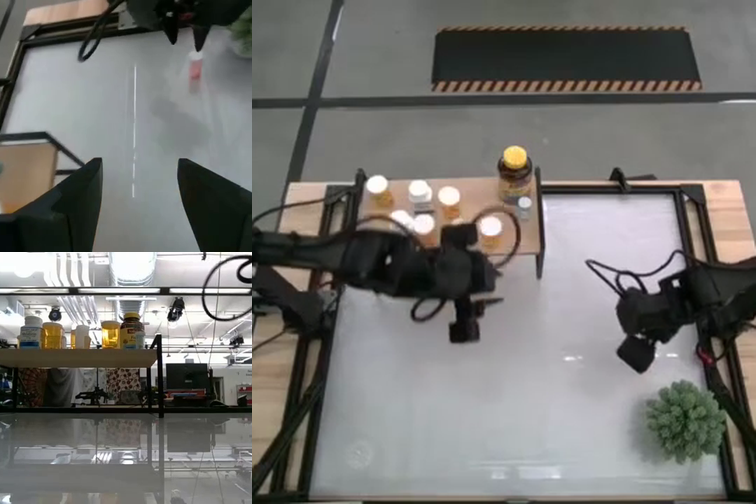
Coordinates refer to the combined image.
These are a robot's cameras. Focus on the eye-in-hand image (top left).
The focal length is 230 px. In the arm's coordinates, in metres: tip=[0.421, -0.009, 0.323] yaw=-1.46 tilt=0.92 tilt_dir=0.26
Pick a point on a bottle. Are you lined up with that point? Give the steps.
Bottle: at (195, 66)
Spot straight below the gripper: (164, 237)
Error right in the picture ≈ 0.096 m
Error up in the picture ≈ 0.302 m
Picture right, in the arm's axes = (cos(yaw), sin(yaw)) = (cos(-1.46), sin(-1.46)) = (0.111, -0.994)
Picture up, in the arm's axes = (-sin(yaw), cos(yaw)) = (0.994, 0.111)
Move = error right × picture right + error up × picture up = 0.096 × (0.111, -0.994) + 0.302 × (0.994, 0.111) = (0.311, -0.062) m
Goal = tip + move = (0.421, -0.009) + (0.311, -0.062) = (0.732, -0.071) m
Length of the move = √(0.311² + (-0.062)²) = 0.317 m
Lined up (within 0.02 m)? 0.317 ≥ 0.02, so no
